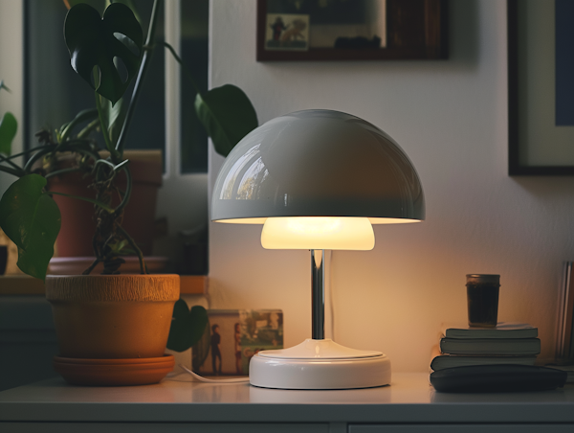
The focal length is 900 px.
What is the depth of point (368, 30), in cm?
147.8
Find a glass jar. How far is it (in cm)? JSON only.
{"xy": [483, 299], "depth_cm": 130.8}
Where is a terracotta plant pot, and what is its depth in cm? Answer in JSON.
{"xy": [112, 314], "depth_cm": 125.4}
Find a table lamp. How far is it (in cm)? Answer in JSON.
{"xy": [319, 216], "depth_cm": 110.0}
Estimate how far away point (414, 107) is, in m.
1.486
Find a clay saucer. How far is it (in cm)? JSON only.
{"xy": [114, 371], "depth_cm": 124.8}
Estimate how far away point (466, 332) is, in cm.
126.4
